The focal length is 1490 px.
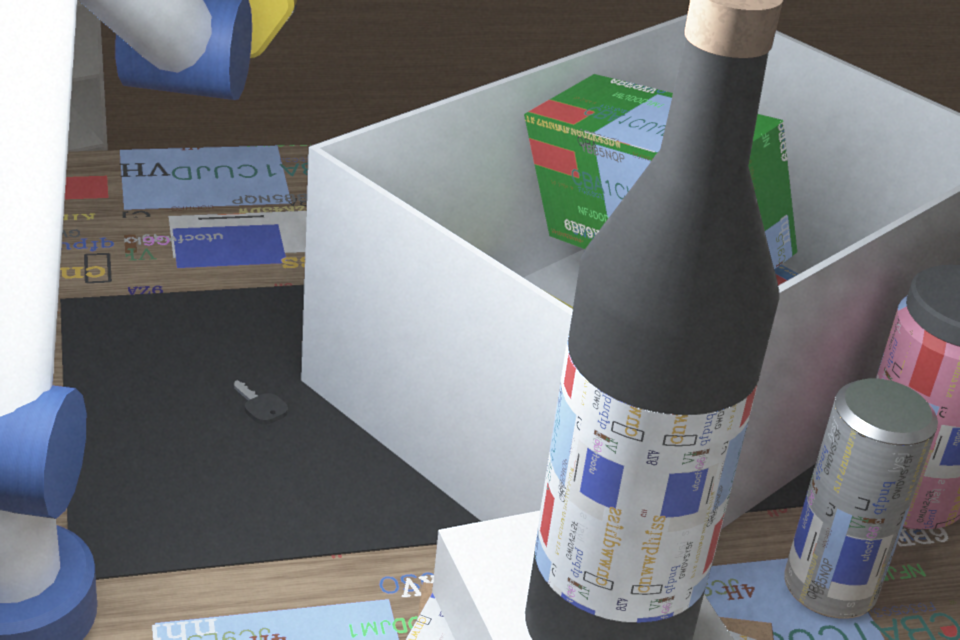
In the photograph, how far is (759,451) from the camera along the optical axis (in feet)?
2.828

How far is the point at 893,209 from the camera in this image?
3.395ft

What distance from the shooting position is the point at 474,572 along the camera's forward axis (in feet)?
2.252

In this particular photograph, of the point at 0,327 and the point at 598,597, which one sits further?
the point at 0,327

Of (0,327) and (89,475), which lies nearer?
(0,327)

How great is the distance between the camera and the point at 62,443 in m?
0.695

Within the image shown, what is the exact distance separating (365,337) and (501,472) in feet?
0.397

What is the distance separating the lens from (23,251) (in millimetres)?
664

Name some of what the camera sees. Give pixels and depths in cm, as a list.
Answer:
- bottle [662,359]: 53.9 cm

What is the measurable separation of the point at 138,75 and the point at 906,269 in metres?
0.468

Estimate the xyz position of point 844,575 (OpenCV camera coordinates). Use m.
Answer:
(0.197, 0.138, 0.805)

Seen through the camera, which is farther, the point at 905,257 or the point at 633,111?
the point at 633,111

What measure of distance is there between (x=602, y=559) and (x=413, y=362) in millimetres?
282

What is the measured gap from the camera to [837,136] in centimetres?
104.7

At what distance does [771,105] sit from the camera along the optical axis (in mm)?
1080

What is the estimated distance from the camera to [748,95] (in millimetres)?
505

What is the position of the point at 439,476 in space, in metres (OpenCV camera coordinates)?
(-0.024, 0.092, 0.879)

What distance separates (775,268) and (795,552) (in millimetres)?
216
